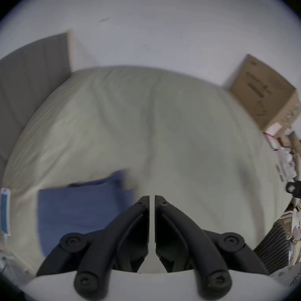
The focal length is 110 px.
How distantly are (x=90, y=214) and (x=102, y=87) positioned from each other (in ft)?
1.765

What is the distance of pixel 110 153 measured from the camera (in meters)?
0.284

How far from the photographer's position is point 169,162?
29.7 centimetres

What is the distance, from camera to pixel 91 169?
252mm

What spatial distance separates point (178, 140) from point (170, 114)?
127 mm

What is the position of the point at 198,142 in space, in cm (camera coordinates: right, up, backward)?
(16.4, 2.8, -35.6)

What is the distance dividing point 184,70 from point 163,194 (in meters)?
0.971

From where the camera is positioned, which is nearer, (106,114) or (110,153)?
(110,153)

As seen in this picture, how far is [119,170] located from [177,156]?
6.32 inches

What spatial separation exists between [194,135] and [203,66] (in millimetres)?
819

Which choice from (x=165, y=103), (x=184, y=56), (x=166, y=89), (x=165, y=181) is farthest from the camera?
(x=184, y=56)

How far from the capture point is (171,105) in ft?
1.475

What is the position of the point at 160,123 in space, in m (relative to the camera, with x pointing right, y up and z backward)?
(0.035, 0.091, -0.372)

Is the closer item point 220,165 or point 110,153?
point 110,153

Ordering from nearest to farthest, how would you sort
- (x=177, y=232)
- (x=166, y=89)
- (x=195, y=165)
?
(x=177, y=232), (x=195, y=165), (x=166, y=89)

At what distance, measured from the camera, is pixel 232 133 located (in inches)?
17.08

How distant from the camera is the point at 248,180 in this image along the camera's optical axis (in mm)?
307

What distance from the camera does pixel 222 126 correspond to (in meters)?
0.442

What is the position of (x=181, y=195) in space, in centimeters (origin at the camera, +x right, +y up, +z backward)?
(7.6, -11.1, -25.1)

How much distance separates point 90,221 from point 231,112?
0.838 meters

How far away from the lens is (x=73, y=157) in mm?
259

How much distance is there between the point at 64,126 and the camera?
30.7cm

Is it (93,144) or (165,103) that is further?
(165,103)
